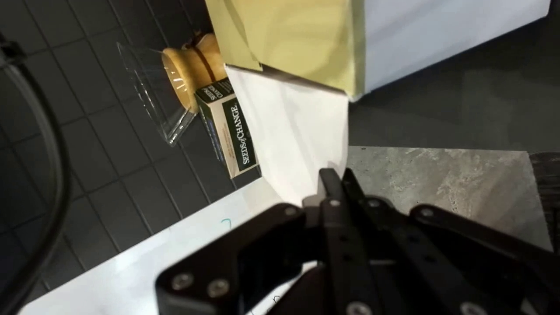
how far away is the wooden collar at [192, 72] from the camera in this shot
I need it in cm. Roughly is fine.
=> 39 cm.
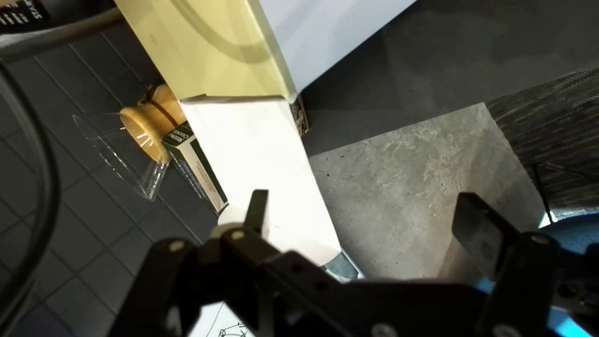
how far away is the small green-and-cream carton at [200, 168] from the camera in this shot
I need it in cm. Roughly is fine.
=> 36 cm.
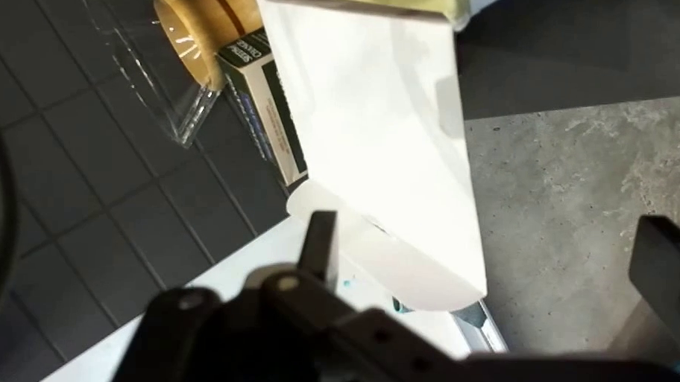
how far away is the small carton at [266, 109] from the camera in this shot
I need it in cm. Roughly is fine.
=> 35 cm.
